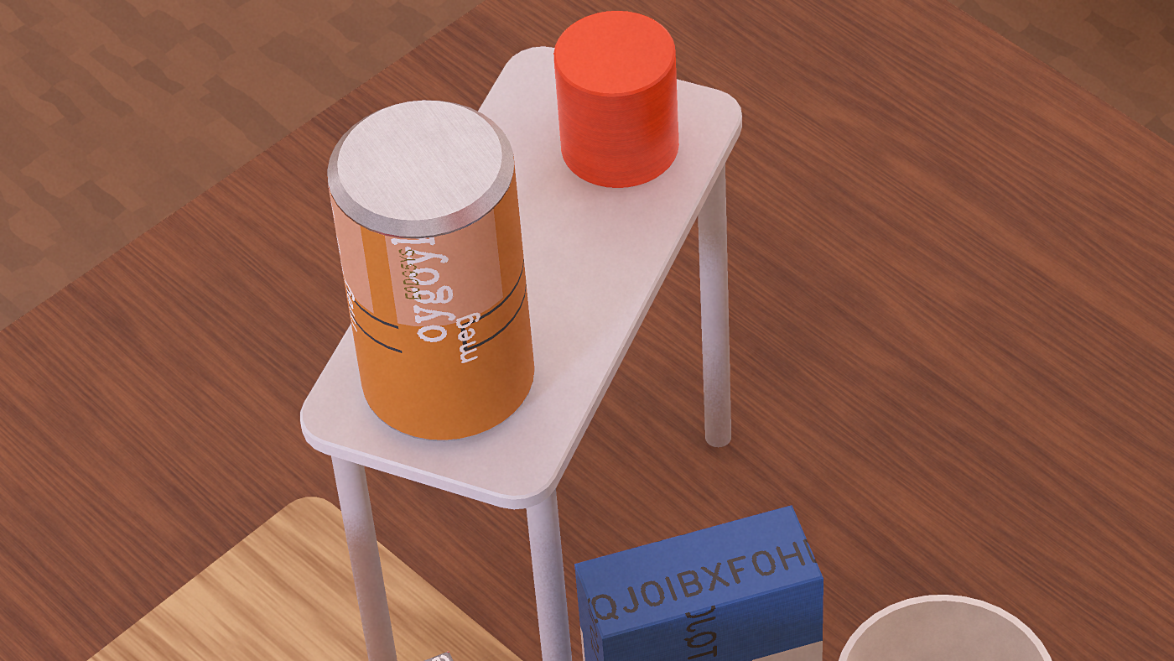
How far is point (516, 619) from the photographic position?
4.420 feet

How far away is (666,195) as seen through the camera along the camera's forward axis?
1.230 metres

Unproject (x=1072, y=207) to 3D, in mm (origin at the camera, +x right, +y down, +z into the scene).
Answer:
(234, -59, 1488)

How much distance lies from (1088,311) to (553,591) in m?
0.363

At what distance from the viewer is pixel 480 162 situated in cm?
107.8

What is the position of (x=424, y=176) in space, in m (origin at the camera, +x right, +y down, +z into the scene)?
(-0.057, -0.054, 1.075)

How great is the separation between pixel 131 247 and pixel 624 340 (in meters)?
0.400

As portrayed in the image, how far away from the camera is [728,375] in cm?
136.9

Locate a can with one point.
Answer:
(433, 268)

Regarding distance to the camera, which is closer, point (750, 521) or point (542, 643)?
point (750, 521)

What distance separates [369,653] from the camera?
1.296 m

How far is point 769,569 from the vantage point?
3.742ft

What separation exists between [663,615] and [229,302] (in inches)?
16.39

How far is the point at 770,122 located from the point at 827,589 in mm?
286

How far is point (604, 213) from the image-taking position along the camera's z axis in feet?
4.020

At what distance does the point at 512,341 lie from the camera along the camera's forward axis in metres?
1.128

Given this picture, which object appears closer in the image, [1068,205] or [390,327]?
[390,327]

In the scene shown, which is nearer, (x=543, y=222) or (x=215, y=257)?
(x=543, y=222)
